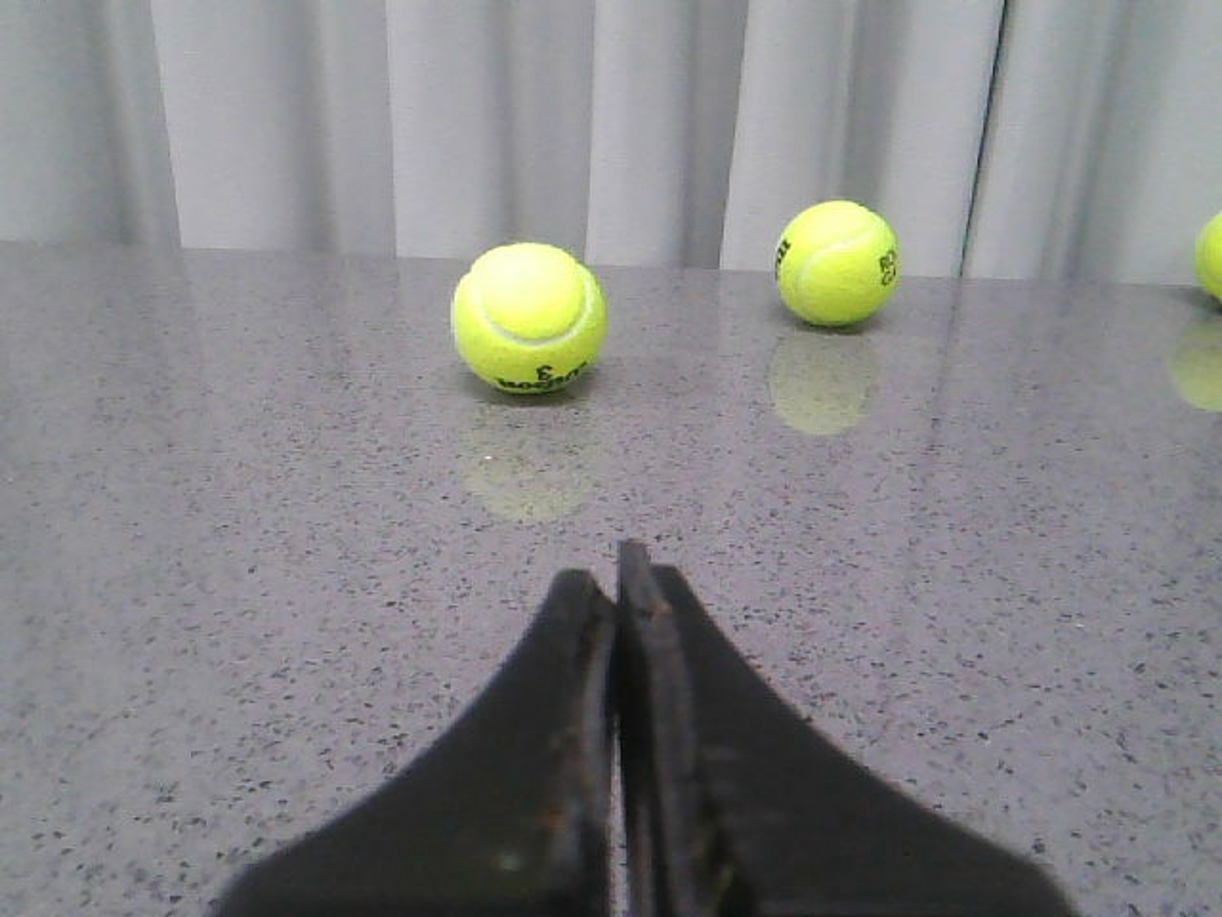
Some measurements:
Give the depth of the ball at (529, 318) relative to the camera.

It's about 37.2 centimetres away.

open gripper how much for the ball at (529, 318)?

Approximately 6.4 centimetres.

